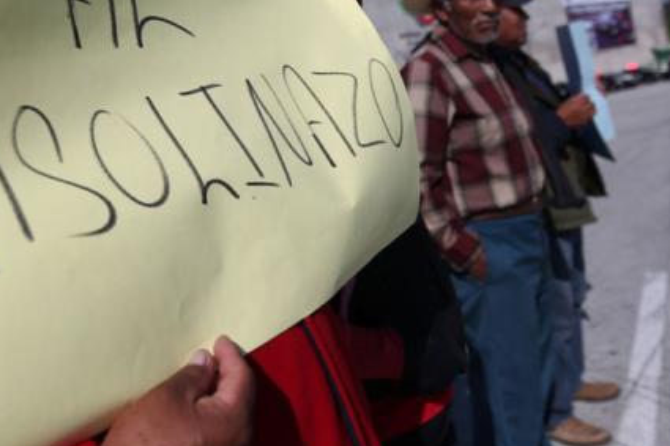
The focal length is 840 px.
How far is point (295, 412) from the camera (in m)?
1.038
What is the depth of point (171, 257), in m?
0.921
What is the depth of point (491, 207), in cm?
217.9
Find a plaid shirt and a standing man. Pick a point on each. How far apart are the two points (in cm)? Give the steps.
Plaid shirt: at (467, 141), depth ≈ 220.4 cm
Standing man: at (560, 213), depth ≈ 261.2 cm
Difference across the image ≈ 44.7 cm
Depth difference = 261.2 − 220.4 = 40.8 cm
Total distance = √(difference across the image² + depth difference²) = √(44.7² + 40.8²) = 60.5 cm
